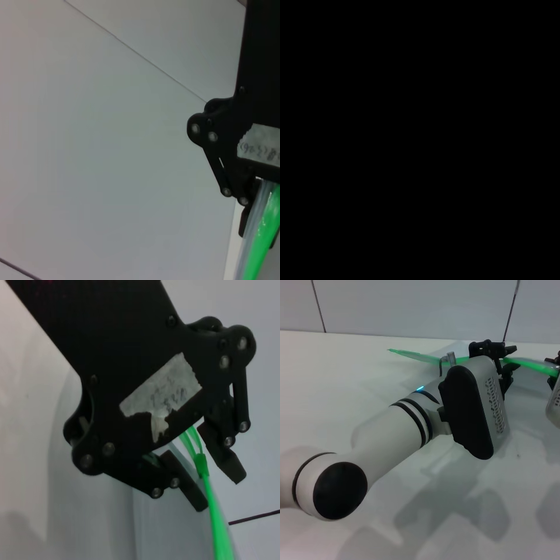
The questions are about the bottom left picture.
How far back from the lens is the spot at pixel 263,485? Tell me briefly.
About 0.400 meters.
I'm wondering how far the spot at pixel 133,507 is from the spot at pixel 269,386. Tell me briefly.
Around 0.214 meters, point to point.
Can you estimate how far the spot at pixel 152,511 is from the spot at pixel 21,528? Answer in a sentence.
It comes to 0.170 meters.
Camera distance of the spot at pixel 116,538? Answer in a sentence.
The depth is 0.348 meters.
